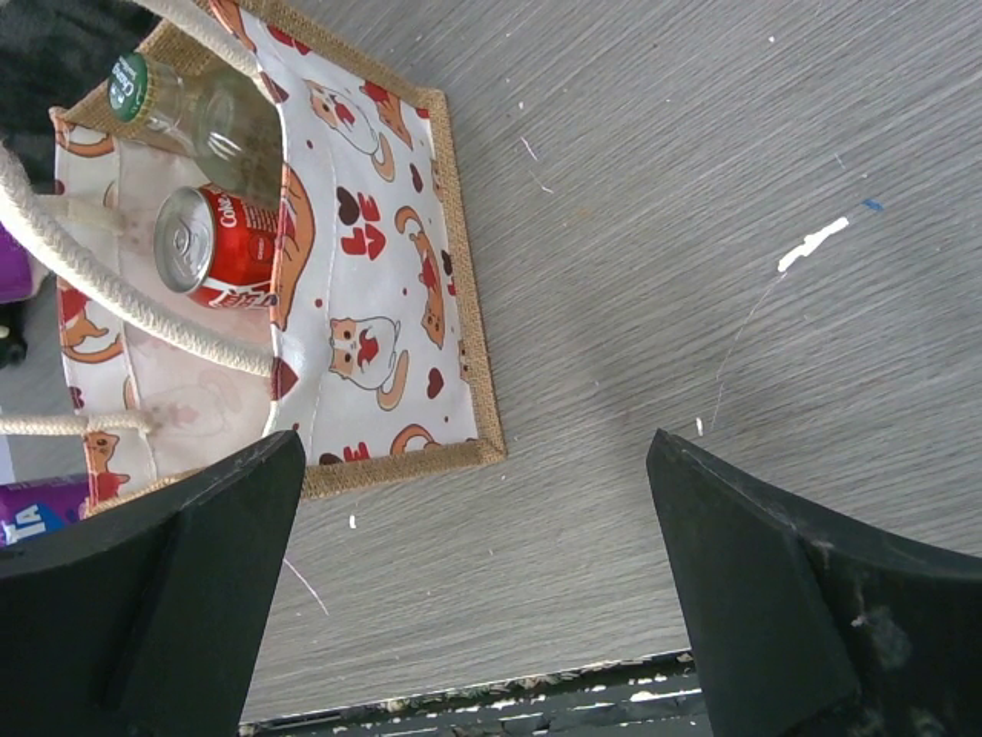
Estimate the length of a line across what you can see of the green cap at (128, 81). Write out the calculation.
Real size ≈ 2.4 cm
Endpoints: (128, 54), (128, 122)
Apparent size = 122 − 54 = 68 px
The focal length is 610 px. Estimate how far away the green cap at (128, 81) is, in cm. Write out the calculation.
Depth = focal length × real size / apparent size = 610 × 2.4 / 68 = 21.5 cm
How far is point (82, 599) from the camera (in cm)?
6.8
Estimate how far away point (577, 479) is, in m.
0.308
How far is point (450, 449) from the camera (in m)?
0.302
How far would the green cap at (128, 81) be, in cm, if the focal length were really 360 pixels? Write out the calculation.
Depth = focal length × real size / apparent size = 360 × 2.4 / 68 = 12.7 cm
